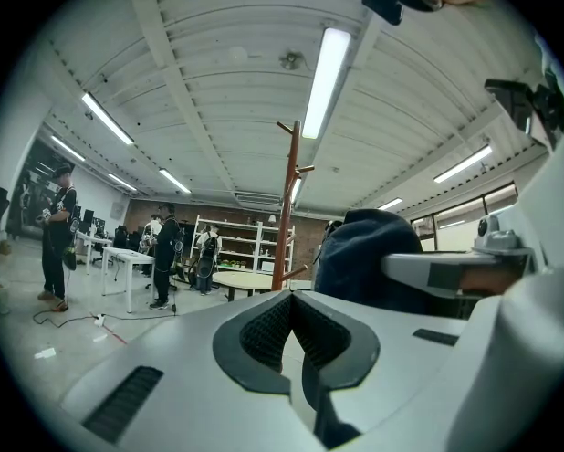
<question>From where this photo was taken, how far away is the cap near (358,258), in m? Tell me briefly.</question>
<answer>Relative to the camera, the cap near (358,258) sits at a depth of 0.130 m.</answer>
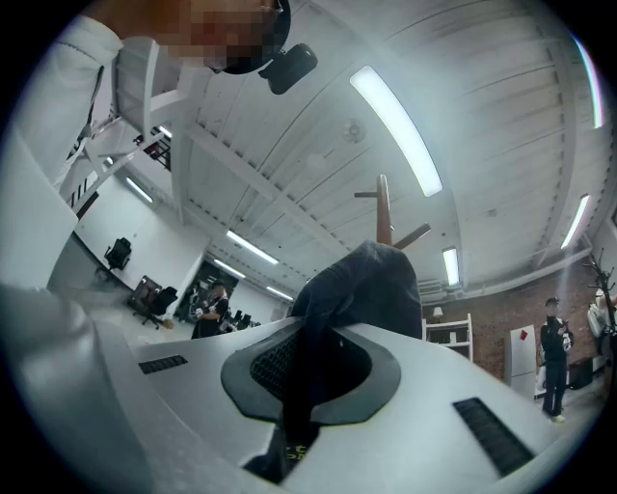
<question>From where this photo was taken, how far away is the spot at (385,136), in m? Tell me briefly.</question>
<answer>Relative to the camera, the spot at (385,136) sits at a depth of 1.114 m.</answer>
